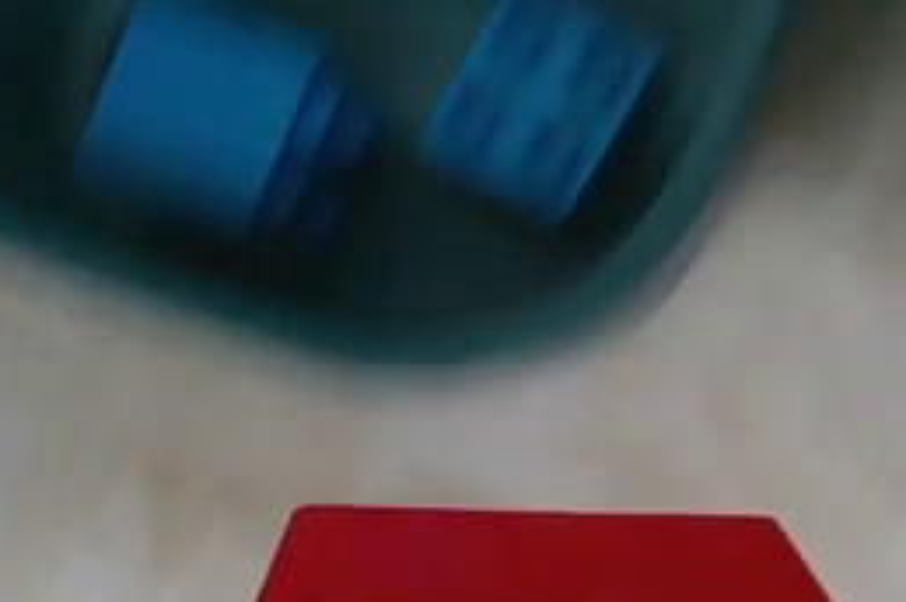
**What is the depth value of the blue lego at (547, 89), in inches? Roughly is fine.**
9

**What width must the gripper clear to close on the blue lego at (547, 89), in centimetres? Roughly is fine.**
3

